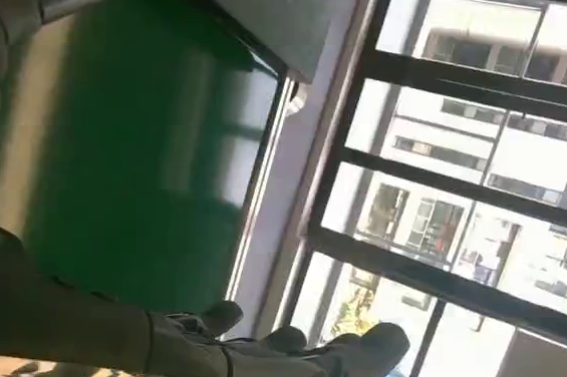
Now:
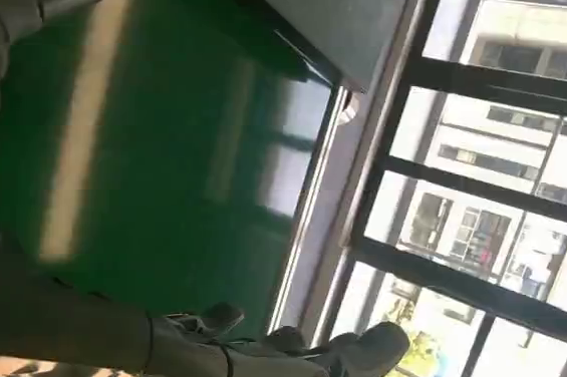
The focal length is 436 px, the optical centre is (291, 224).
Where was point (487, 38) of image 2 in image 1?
[440, 33]
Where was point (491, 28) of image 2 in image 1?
[444, 23]
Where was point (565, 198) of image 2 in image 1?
[512, 188]
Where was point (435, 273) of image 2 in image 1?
[392, 262]
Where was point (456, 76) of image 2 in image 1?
[410, 70]
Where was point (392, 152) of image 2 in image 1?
[348, 144]
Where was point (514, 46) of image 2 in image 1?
[465, 41]
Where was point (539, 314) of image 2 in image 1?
[490, 299]
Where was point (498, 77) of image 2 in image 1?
[450, 71]
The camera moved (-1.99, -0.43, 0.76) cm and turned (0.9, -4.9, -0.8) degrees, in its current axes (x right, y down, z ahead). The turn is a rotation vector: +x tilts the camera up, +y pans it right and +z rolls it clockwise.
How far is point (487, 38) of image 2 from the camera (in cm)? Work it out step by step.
In image 1: (440, 33)
Lens distortion: small
With the camera's turn undone = (440, 33) rotated by (-0.9, 4.9, 0.8) degrees = (485, 37)
Parallax in x = 485 - 487 = -2 px, too small to triangulate
Depth ~ 251.1 cm
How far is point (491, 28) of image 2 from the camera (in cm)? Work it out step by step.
In image 1: (444, 23)
Lens distortion: small
With the camera's turn undone = (444, 23) rotated by (-0.9, 4.9, 0.8) degrees = (489, 27)
Parallax in x = 489 - 491 = -2 px, too small to triangulate
Depth ~ 250.4 cm
